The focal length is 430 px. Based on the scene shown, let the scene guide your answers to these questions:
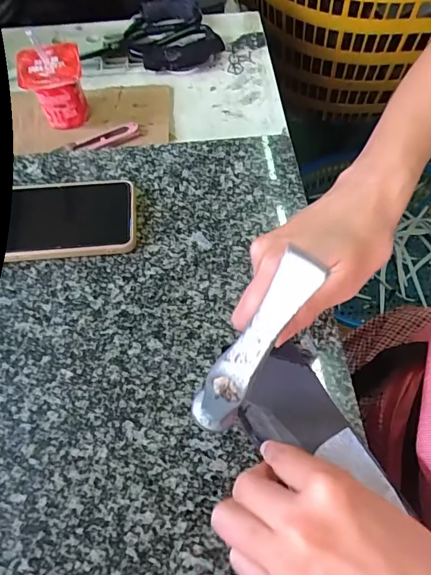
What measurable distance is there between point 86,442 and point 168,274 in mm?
148

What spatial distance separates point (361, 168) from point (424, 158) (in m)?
0.043

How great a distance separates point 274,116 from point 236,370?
35.8 centimetres

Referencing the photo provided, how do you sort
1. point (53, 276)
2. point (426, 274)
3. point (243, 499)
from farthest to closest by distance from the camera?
point (426, 274), point (53, 276), point (243, 499)

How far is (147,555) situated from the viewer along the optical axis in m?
0.276

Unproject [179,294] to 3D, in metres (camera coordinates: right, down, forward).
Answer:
(-0.031, 0.006, 0.362)

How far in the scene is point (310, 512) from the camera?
0.685 feet

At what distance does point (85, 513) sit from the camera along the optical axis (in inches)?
11.28

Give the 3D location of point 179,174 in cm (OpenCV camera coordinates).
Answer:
(-3.6, -11.2, 42.3)

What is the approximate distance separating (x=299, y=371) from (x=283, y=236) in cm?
11.7

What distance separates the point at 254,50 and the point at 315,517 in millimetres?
528

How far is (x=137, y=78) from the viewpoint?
0.514 metres

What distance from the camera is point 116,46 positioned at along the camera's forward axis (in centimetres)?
53.4

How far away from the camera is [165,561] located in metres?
0.275

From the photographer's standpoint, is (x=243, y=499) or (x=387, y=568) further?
(x=243, y=499)

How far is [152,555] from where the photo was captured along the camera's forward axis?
0.276m

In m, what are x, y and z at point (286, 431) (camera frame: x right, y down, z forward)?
(0.051, 0.103, 0.306)

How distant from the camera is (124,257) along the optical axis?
379mm

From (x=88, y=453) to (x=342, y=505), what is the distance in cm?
18.1

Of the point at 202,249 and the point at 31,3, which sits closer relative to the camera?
the point at 202,249

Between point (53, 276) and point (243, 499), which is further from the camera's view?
point (53, 276)

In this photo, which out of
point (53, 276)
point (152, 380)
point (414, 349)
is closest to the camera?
point (152, 380)

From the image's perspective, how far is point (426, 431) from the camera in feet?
0.996
